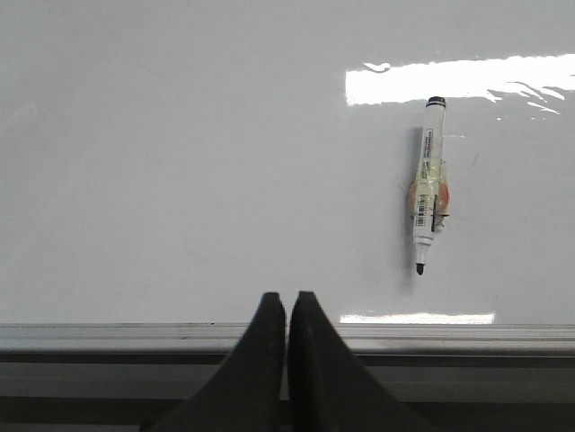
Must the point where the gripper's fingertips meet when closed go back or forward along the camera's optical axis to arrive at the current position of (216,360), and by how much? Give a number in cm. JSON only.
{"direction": "forward", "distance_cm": 19.5}

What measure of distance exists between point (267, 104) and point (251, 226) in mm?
108

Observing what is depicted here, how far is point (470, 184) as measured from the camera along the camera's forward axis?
349mm

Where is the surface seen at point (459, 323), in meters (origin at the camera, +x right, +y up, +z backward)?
(0.122, -0.089, -0.317)

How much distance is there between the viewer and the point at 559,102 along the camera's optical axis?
1.218 ft

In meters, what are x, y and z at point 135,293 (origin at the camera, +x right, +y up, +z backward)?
(-0.113, -0.071, -0.329)

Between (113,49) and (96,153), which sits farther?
(113,49)

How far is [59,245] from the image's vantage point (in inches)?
13.48

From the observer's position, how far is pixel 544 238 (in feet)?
1.095

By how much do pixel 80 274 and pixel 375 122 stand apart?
26.1 cm

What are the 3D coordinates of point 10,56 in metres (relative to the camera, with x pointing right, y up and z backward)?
(-0.250, 0.127, -0.402)

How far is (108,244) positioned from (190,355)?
10.6 centimetres

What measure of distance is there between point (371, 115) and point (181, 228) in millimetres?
181

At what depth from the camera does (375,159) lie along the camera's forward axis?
35.9 centimetres

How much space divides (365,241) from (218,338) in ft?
0.422

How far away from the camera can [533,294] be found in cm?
32.2

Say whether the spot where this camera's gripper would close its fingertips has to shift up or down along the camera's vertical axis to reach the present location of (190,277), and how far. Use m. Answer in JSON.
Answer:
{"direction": "down", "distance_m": 0.026}

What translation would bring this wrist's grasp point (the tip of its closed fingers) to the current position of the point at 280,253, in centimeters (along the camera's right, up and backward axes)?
(-0.5, -0.9, -21.9)

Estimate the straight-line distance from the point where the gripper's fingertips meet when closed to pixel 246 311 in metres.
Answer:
0.215

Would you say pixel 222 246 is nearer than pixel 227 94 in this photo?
Yes

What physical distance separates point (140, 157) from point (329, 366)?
1.049ft

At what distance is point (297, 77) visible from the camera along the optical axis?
1.271ft

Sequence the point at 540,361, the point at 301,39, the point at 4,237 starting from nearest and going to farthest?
the point at 540,361
the point at 4,237
the point at 301,39

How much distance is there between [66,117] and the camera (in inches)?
14.95

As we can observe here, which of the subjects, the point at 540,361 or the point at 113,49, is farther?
the point at 113,49

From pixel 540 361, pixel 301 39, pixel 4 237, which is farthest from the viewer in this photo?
pixel 301 39

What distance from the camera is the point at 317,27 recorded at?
405mm
